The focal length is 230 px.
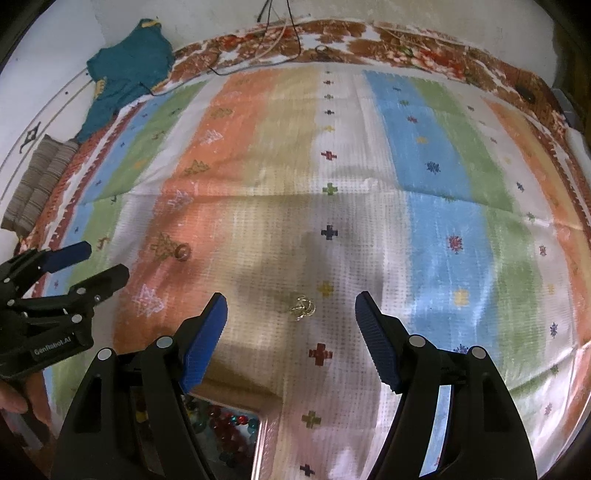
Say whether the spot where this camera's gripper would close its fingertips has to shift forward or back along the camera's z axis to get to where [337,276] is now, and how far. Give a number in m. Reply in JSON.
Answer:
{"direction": "forward", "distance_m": 0.071}

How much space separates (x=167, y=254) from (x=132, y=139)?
14.07 inches

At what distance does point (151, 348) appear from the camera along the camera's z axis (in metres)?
0.07

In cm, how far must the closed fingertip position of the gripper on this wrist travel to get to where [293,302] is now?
6.8

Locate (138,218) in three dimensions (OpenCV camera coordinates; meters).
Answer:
(-0.217, -0.032, 0.261)

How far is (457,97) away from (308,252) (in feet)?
1.67

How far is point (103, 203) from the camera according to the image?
291 millimetres

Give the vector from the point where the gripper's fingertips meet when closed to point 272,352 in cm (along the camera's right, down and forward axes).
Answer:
(-2.0, 5.9, 4.9)

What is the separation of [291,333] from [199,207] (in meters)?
0.18

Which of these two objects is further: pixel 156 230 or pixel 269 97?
pixel 269 97

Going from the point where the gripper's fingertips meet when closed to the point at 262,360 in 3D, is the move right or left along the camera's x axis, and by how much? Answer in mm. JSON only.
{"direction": "left", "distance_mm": 29}

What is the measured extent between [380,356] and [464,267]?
0.18m

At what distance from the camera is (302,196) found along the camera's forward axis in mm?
243

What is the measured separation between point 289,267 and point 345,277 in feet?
0.17

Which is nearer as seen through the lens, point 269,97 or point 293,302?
point 293,302

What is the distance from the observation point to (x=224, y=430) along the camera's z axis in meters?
0.14

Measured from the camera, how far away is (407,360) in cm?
6.8

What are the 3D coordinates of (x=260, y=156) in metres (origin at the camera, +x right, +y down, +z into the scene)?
(-0.045, -0.113, 0.284)

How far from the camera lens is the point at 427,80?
37.4 cm

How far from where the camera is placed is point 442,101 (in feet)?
1.08

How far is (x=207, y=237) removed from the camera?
23.8 centimetres

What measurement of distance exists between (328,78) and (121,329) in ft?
1.77

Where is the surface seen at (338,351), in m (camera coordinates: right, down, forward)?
(0.036, 0.091, 0.169)

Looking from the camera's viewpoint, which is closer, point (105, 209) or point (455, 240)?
point (455, 240)

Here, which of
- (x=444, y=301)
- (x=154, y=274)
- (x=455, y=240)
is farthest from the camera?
(x=154, y=274)

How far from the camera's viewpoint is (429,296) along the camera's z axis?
0.591 feet

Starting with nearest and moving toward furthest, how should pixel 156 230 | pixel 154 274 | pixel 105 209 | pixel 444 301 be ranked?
pixel 444 301, pixel 154 274, pixel 156 230, pixel 105 209
